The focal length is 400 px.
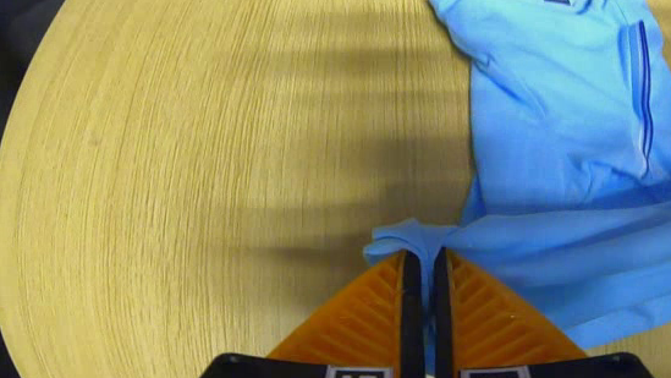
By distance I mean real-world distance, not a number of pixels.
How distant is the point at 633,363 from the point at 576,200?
19.2 cm

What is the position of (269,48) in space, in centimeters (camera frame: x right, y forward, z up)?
(-6.2, 31.8, 13.4)

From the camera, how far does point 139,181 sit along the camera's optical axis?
30.2 cm

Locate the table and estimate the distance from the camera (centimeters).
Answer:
(208, 149), 29.9 centimeters

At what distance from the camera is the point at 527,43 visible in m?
0.26

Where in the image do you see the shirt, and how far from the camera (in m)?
(579, 113), 0.243 m

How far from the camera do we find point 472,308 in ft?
0.37

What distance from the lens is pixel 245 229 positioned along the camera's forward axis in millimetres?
274

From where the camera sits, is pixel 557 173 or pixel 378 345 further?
pixel 557 173

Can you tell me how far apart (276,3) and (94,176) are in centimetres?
25.2

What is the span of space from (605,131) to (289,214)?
0.788ft

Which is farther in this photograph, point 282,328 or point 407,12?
point 407,12

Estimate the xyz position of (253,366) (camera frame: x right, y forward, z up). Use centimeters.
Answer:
(-2.2, 8.5, -4.9)

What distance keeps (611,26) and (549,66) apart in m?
0.10

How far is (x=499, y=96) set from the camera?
265 millimetres

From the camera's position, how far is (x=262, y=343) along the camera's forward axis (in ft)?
0.82

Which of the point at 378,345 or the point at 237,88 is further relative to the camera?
the point at 237,88

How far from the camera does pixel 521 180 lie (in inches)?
9.51

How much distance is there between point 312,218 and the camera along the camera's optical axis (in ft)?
0.88
